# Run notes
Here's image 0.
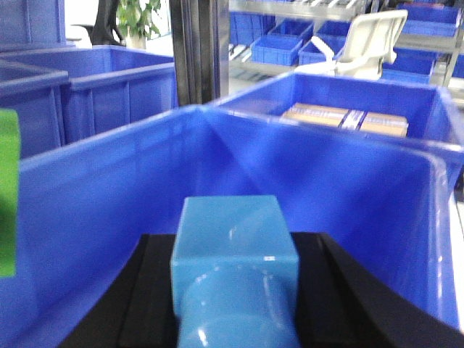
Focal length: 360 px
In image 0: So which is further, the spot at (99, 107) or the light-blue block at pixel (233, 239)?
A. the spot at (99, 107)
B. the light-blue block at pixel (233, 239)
A. the spot at (99, 107)
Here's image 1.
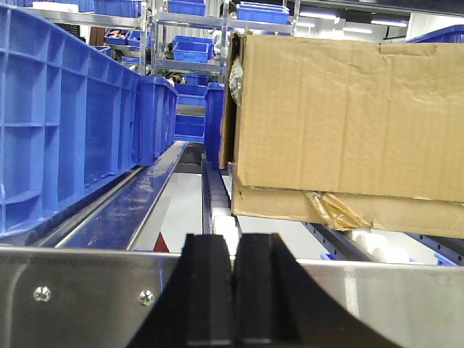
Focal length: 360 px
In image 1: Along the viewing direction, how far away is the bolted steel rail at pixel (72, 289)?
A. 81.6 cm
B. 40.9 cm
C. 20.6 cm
C. 20.6 cm
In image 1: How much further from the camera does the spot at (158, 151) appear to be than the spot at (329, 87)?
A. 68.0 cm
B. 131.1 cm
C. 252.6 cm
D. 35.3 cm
D. 35.3 cm
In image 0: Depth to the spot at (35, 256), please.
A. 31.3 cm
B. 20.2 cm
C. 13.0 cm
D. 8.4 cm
A. 31.3 cm
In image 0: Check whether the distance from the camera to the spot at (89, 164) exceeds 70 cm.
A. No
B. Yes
A. No
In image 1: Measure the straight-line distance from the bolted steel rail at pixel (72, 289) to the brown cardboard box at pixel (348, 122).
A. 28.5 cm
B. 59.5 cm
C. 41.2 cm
A. 28.5 cm
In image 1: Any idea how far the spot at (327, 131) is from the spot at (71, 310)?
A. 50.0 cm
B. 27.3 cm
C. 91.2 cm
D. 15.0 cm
B. 27.3 cm
